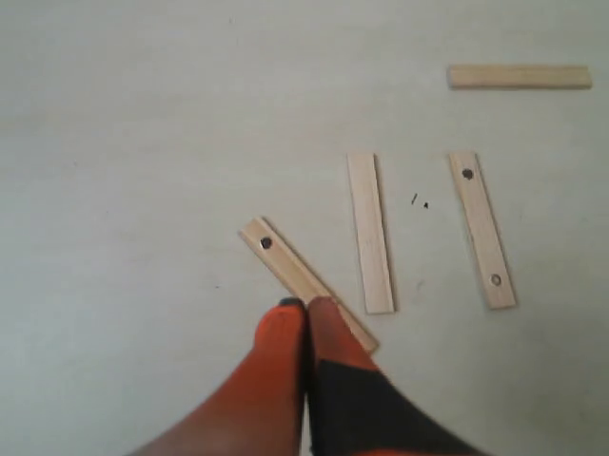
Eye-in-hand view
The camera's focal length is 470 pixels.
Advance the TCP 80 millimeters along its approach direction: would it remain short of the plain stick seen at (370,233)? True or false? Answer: True.
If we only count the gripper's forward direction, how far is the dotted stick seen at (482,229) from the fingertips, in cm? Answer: 19.3 centimeters in the pointing direction.
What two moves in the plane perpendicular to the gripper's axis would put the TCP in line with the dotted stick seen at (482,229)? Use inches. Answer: Go 4.7 inches to the right and 2.1 inches down.
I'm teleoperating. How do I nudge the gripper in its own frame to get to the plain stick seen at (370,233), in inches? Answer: In the end effector's own frame, reaching the plain stick seen at (370,233) takes a move of 1.7 inches to the right, 2.1 inches down and 7.2 inches forward.
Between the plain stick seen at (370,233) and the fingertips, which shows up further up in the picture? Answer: In the picture, the plain stick seen at (370,233) appears further up.
